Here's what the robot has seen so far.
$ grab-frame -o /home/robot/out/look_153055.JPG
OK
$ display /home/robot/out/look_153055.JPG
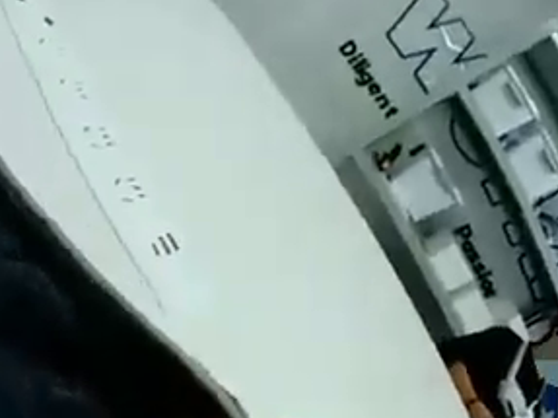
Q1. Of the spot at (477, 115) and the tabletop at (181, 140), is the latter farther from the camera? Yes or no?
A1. no

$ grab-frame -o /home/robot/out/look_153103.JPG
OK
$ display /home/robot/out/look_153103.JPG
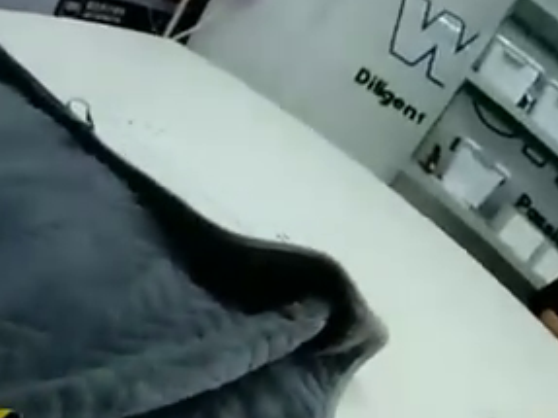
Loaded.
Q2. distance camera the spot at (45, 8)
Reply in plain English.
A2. The range from the camera to the spot at (45, 8) is 5.9 ft.

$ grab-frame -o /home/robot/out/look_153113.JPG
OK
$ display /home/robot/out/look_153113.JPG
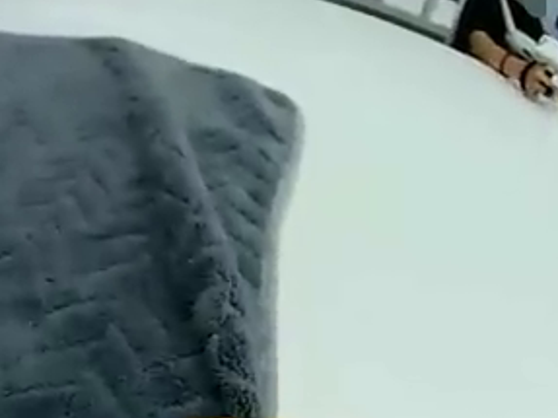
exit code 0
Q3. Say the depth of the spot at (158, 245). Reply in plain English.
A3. The range from the camera to the spot at (158, 245) is 0.5 ft.

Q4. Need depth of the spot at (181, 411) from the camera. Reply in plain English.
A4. By my estimate, the spot at (181, 411) is 0.4 ft from the camera.

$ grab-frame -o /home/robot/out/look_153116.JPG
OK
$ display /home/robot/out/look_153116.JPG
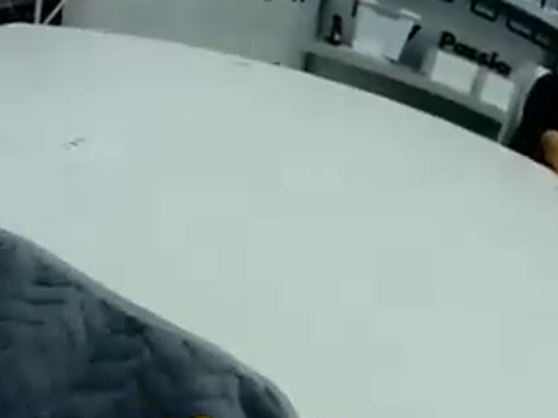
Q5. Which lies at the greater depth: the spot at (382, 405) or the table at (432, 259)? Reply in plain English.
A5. Seen from the camera, of the spot at (382, 405) and the table at (432, 259) the further one is the table at (432, 259).

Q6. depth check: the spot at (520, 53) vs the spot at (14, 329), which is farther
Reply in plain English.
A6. Between the spot at (520, 53) and the spot at (14, 329), the one lying at greater depth is the spot at (520, 53).

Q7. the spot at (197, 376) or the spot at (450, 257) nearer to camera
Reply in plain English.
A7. Measured from the camera, the closer of the spot at (197, 376) and the spot at (450, 257) is the spot at (197, 376).

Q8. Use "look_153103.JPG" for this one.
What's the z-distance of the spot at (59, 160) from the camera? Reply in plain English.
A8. The spot at (59, 160) lies at roughly 1.0 ft from the camera.

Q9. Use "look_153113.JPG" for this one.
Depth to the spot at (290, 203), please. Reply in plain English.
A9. The spot at (290, 203) has a depth from the camera of 0.7 ft.

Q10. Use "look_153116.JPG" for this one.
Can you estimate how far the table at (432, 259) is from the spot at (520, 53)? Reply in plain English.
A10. The distance from the spot at (520, 53) to the table at (432, 259) is 8.2 ft.

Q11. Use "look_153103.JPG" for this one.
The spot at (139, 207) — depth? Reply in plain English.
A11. In camera coordinates, the spot at (139, 207) has a depth of 1.0 ft.

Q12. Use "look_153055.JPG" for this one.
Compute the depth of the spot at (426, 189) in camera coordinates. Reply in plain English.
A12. The distance from the camera to the spot at (426, 189) is 6.3 ft.

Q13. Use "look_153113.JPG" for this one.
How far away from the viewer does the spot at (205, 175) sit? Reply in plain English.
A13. The camera sees the spot at (205, 175) at a depth of 0.7 ft.

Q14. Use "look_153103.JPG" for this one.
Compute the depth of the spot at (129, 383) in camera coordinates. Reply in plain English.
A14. The z-distance from the camera to the spot at (129, 383) is 0.5 ft.

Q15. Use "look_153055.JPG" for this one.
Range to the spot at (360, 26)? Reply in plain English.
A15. The spot at (360, 26) has a depth from the camera of 7.5 ft.

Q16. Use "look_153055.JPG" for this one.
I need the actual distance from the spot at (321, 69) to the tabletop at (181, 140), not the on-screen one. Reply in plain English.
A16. Straight-line distance, the spot at (321, 69) to the tabletop at (181, 140): 7.4 ft.

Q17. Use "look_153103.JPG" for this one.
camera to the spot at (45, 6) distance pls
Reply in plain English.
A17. The z-distance from the camera to the spot at (45, 6) is 5.9 ft.

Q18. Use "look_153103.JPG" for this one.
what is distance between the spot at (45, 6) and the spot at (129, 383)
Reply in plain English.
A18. A string stretched from the spot at (45, 6) to the spot at (129, 383) would measure 7.8 ft.

